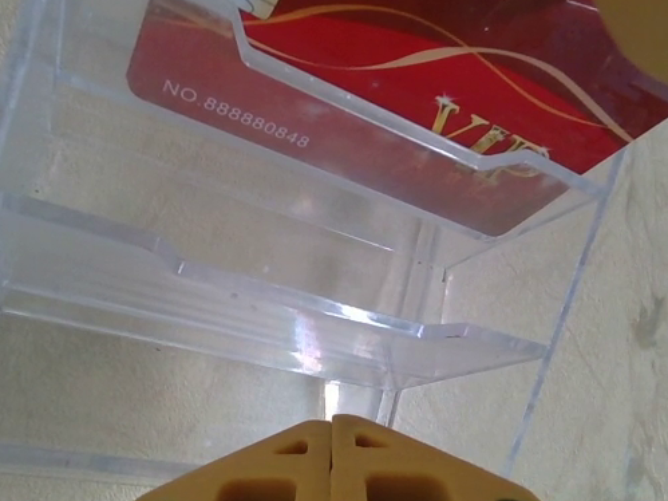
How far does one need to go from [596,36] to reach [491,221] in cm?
4.8

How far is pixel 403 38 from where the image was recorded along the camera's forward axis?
0.078 m

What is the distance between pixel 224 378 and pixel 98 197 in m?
0.051

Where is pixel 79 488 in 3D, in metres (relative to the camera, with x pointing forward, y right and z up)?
(0.112, -0.056, -0.052)

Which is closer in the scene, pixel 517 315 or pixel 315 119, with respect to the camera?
pixel 315 119

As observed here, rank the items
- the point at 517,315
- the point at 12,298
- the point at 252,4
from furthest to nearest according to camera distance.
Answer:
the point at 517,315, the point at 12,298, the point at 252,4

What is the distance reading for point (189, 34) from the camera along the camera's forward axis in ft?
0.256

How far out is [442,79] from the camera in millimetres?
84

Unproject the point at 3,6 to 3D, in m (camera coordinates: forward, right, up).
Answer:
(0.106, -0.069, 0.051)

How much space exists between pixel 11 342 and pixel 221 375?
0.046m

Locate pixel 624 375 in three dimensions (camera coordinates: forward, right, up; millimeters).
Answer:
(195, 108, -47)

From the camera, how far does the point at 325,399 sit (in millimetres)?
139

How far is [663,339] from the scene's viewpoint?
206 mm

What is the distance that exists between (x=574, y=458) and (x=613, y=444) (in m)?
0.021

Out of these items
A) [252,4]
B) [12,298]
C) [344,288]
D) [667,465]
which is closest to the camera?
[252,4]

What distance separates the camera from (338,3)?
2.89 inches

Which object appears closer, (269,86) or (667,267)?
(269,86)

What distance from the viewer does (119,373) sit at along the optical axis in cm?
11.6

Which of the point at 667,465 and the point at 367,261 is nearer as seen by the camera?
the point at 367,261

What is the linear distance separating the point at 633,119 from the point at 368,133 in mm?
46

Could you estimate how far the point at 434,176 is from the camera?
103 mm

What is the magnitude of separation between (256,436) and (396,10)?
0.337 feet

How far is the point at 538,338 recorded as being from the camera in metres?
0.175
